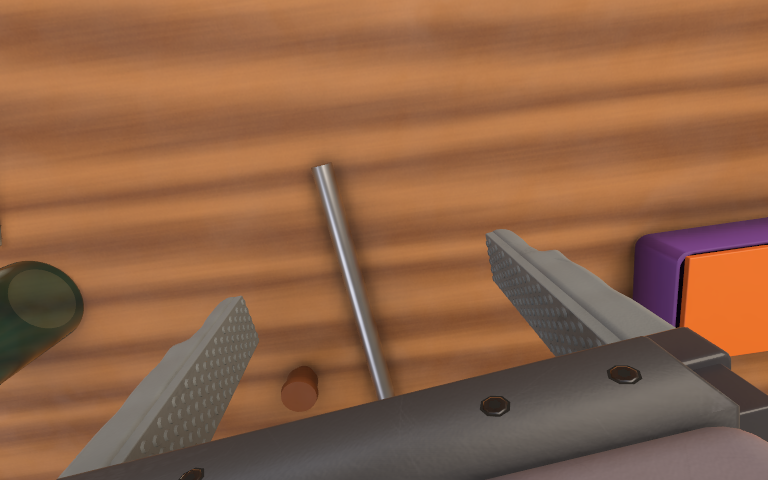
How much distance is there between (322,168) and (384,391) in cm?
19.1

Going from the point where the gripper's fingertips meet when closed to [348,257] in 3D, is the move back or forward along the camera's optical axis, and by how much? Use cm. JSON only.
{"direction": "forward", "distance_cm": 12.5}

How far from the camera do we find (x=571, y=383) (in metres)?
0.065

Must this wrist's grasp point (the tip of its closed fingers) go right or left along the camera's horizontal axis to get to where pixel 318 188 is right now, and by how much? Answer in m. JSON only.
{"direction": "left", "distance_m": 0.041}

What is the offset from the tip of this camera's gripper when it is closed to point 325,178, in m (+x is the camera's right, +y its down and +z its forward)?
(-0.035, -0.066, 0.107)

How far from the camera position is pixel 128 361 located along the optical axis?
1.119ft

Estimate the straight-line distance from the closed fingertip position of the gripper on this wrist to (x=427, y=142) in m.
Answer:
0.157

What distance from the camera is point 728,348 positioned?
0.991 feet

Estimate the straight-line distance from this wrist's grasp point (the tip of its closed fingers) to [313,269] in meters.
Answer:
0.151

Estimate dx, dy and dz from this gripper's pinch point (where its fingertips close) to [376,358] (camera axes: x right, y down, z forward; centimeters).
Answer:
(0.0, 7.5, 15.0)

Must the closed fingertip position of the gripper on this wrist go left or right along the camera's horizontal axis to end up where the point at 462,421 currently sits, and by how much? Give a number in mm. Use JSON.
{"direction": "right", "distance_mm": 19}

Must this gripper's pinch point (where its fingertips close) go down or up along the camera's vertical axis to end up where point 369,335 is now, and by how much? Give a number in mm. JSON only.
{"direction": "down", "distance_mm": 55}

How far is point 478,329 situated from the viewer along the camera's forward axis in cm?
34.9

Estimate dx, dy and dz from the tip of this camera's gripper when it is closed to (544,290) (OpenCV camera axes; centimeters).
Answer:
(5.4, -0.7, -6.4)

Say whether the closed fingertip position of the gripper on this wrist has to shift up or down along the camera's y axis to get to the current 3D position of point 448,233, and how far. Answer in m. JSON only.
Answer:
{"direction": "up", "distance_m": 0.027}

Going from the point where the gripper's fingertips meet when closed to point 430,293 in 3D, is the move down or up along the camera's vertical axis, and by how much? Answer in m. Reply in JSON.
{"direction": "down", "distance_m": 0.023}

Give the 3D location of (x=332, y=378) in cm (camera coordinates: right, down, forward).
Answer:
(-4.5, 12.1, 35.5)

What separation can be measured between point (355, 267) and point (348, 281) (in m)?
0.012

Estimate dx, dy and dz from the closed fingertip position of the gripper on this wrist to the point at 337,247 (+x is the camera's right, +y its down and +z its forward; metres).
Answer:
(-0.028, -0.016, 0.123)
